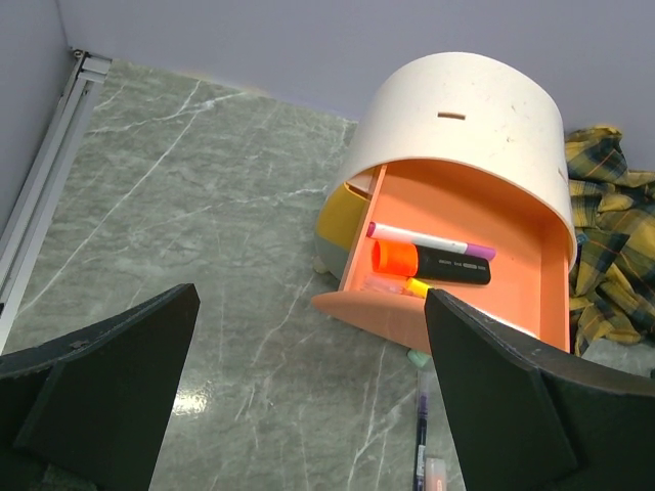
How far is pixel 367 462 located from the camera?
41.7 centimetres

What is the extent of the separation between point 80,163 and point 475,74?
0.435 m

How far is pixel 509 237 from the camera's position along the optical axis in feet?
1.223

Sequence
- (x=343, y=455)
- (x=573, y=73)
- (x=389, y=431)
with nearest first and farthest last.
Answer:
(x=343, y=455) < (x=389, y=431) < (x=573, y=73)

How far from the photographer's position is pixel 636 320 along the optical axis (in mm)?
616

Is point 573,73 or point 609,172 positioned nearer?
point 573,73

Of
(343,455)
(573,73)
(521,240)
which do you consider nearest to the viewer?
(521,240)

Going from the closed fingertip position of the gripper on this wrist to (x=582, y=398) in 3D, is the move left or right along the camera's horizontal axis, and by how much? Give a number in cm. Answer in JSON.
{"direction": "right", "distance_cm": 4.4}

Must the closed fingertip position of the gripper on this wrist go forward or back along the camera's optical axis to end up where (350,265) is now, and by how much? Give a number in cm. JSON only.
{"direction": "forward", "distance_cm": 13.5}

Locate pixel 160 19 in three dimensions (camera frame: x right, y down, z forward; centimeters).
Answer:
(-21.5, -29.5, 51.2)

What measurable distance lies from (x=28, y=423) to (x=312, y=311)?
41.1 cm

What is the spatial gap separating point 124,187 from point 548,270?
45.7 cm

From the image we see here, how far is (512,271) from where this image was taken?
359 mm

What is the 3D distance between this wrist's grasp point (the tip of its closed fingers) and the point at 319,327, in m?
0.326

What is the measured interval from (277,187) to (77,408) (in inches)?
18.55

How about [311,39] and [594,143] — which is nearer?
[311,39]

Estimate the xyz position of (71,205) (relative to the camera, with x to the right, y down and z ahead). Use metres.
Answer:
(-0.278, -0.047, 0.433)

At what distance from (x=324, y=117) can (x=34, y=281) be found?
442mm

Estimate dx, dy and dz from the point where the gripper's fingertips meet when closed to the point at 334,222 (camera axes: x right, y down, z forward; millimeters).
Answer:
(14, -42, 234)

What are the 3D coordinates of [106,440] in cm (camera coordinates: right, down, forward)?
(-5.0, 4.4, 9.0)

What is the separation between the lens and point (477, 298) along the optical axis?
0.336 meters

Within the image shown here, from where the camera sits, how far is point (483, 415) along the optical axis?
0.312 ft

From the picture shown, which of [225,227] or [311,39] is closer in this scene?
[225,227]

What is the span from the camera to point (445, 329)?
126 mm

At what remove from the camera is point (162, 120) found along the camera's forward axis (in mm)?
523

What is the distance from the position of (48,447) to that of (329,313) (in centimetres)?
23.0

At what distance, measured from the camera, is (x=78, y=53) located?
0.547 m
